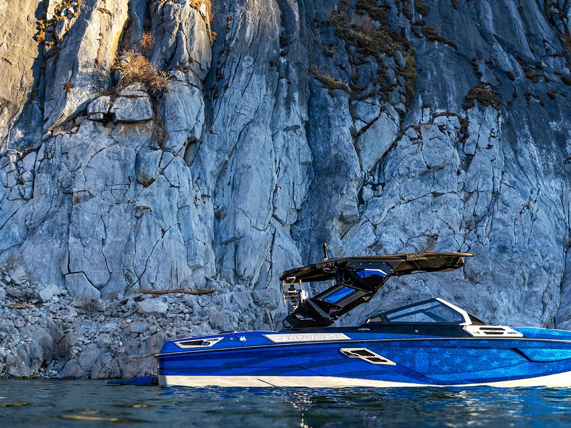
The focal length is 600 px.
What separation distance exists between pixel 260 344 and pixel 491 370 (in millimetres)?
4150

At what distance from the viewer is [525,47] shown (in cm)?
3250

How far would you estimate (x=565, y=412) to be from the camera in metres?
6.87

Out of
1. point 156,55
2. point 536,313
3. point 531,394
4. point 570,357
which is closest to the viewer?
point 531,394

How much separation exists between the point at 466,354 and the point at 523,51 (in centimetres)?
2610

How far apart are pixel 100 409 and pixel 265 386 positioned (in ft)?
13.3

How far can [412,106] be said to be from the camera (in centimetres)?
2850

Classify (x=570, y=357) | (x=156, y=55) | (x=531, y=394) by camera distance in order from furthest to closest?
(x=156, y=55), (x=570, y=357), (x=531, y=394)

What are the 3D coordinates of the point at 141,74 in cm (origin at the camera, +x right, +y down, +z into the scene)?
(-603, -582, 2521)

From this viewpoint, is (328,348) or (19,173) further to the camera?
(19,173)

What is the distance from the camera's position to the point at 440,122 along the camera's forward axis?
90.9ft

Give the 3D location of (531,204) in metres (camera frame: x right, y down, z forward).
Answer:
(10.26, -0.37, 25.26)

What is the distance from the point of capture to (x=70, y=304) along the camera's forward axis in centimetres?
1986

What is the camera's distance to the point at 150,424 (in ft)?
18.5

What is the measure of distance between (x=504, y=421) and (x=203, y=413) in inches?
125

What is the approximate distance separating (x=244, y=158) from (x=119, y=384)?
15.0m

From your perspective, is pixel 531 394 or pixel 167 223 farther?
pixel 167 223

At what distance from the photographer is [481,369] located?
10646mm

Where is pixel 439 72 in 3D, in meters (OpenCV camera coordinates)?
(7.58, -6.95, 29.91)

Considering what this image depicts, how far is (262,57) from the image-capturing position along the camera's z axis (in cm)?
2756

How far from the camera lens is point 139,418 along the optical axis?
6160 mm

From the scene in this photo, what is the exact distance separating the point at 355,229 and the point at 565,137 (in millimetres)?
11633

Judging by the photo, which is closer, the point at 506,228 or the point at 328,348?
the point at 328,348
